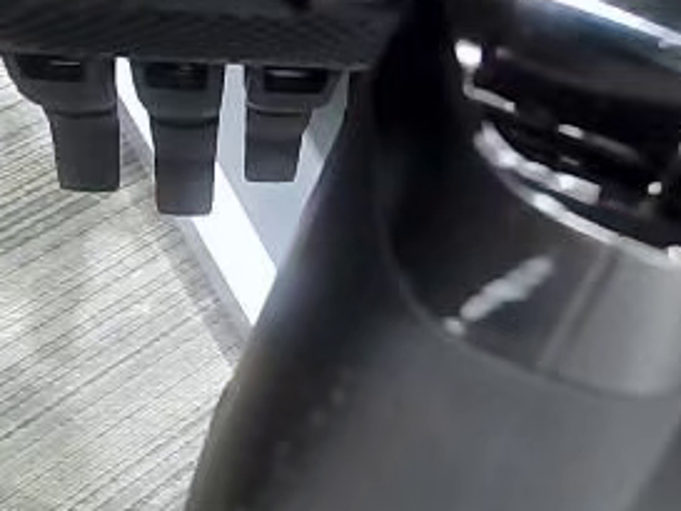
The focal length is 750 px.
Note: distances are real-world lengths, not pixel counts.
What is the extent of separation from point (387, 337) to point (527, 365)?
0.038 ft

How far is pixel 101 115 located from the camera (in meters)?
0.130

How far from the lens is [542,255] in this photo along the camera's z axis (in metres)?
0.059

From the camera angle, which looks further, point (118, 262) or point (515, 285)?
point (118, 262)

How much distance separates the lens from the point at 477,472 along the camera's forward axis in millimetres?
68

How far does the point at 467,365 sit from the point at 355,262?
1.3 cm

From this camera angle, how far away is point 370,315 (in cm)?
6.7

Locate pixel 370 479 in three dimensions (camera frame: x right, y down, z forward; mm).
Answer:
(2, 20, 72)

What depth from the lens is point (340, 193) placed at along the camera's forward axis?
0.227 feet

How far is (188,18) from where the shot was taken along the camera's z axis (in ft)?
0.229

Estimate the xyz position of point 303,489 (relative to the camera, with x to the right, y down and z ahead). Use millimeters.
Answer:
(-4, 23, 75)

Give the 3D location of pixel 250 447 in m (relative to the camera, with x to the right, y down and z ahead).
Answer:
(-0.009, 0.020, 0.079)

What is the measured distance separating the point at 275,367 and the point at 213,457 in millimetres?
19

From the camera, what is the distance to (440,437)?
68 millimetres

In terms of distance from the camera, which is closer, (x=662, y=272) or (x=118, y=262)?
(x=662, y=272)

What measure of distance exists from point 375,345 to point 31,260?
0.562 m

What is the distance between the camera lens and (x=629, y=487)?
7.2 cm

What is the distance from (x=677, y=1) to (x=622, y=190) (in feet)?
0.049

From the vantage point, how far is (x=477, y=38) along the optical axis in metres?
0.060

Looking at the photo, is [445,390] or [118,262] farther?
[118,262]
